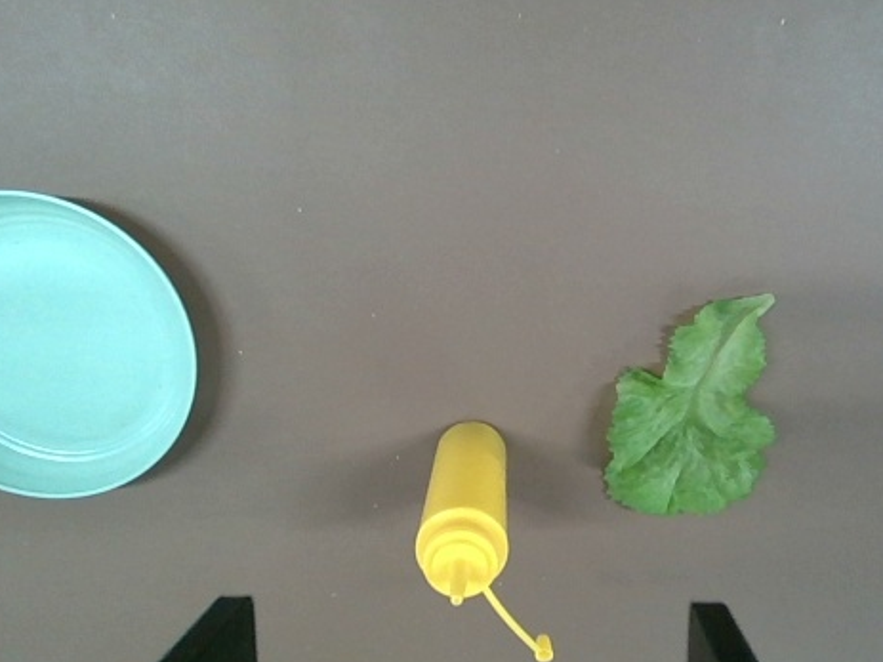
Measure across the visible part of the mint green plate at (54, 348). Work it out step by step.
Real size ≈ 19.5 cm
Edge pixels: (54, 199), (54, 496)
Size in pixels = 496 - 199 = 297 px
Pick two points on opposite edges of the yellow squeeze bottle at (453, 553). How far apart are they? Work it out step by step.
Real size ≈ 4.6 cm
Edge pixels: (417, 562), (506, 541)
Size in pixels = √((506 - 417)² + (562 - 541)²) = 91 px
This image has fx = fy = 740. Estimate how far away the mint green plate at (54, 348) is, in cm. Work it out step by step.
Depth = focal length · real size / size in pixels = 740 · 19.5 / 297 = 48.6 cm
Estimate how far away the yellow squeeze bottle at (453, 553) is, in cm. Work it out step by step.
Depth = focal length · real size / size in pixels = 740 · 4.6 / 91 = 37.4 cm
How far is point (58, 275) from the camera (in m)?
0.462
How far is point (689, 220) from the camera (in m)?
0.474
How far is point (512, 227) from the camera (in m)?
0.470
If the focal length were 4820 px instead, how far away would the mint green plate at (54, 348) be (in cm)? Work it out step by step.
Depth = focal length · real size / size in pixels = 4820 · 19.5 / 297 = 316.5 cm
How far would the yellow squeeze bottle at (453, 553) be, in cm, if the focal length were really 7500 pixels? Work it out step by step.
Depth = focal length · real size / size in pixels = 7500 · 4.6 / 91 = 379.1 cm
